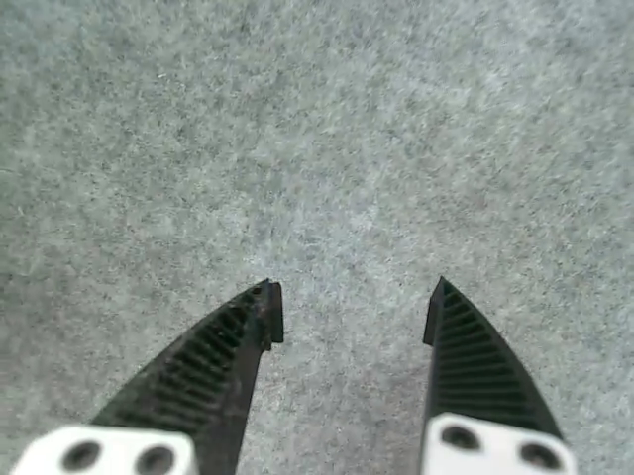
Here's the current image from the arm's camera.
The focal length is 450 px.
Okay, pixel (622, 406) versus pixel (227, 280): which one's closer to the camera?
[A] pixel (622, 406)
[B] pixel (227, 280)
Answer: B
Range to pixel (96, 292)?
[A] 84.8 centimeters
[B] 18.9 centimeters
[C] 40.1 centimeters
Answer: B
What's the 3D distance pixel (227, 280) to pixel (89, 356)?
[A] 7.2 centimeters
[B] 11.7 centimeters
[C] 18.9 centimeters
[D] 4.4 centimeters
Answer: A
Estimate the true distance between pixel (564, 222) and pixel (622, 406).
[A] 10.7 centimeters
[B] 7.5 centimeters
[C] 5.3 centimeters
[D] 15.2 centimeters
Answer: A
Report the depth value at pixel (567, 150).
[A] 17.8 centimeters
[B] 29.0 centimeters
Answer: A
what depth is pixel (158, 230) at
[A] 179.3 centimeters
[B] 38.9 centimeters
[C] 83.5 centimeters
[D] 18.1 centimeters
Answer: D
